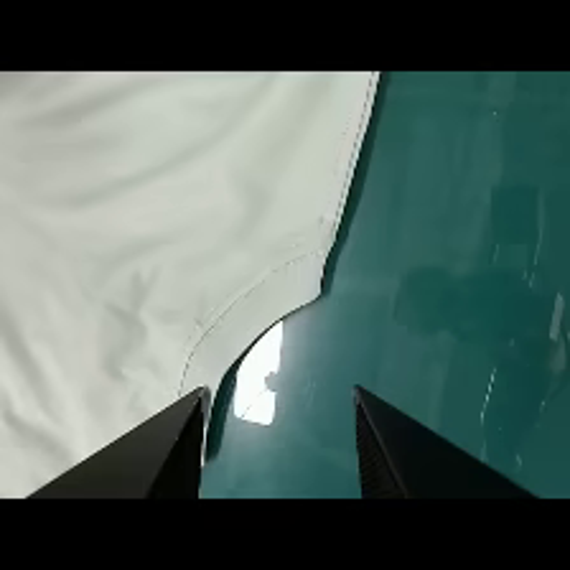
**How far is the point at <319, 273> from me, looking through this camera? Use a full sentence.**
The point at <319, 273> has a depth from the camera of 30.6 cm.

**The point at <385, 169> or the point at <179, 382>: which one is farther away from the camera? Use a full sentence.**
Comparing the point at <385, 169> with the point at <179, 382>, the object at greater depth is the point at <179, 382>.

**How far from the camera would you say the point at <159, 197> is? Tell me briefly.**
The depth of the point at <159, 197> is 33.0 cm.

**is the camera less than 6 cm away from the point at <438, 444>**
No

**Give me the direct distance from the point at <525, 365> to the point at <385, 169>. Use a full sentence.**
A straight line from the point at <525, 365> to the point at <385, 169> would be 11.5 cm long.

